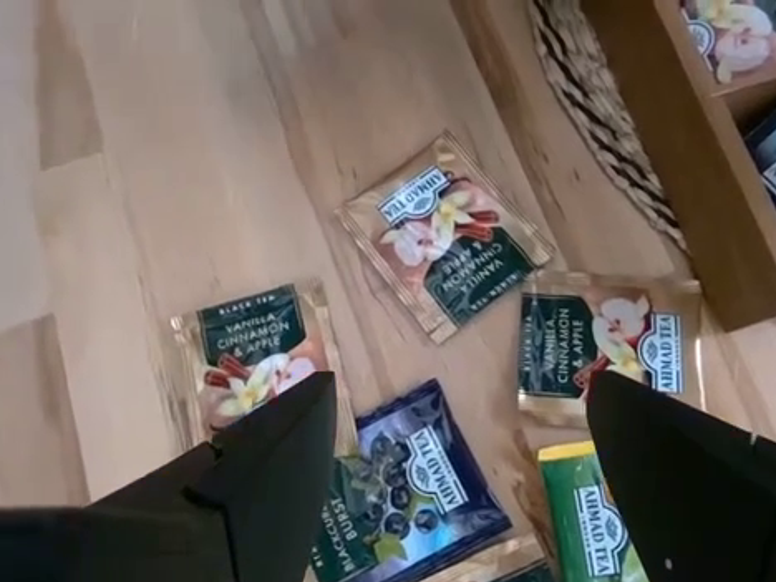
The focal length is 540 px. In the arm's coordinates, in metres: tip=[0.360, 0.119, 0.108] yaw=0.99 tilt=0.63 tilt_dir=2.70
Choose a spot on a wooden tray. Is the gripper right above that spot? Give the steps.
Wooden tray: at (688, 110)
Spot straight below the gripper: (475, 416)
Gap right in the image: about 0.082 m
Gap up in the image: about 0.110 m
Image right, in the arm's axes = (cos(yaw), sin(yaw)) = (cos(0.99), sin(0.99)) = (0.549, 0.836)
Image up, in the arm's axes = (-sin(yaw), cos(yaw)) = (-0.836, 0.549)
Move = gap right * image right + gap up * image up = 0.082 * (0.549, 0.836) + 0.110 * (-0.836, 0.549) = (-0.047, 0.129) m
Goal = tip + move = (0.360, 0.119) + (-0.047, 0.129) = (0.313, 0.248) m
Length of the move = sqrt((-0.047)^2 + 0.129^2) = 0.137 m
Lined up (within 0.02 m)? 0.137 >= 0.02, so no
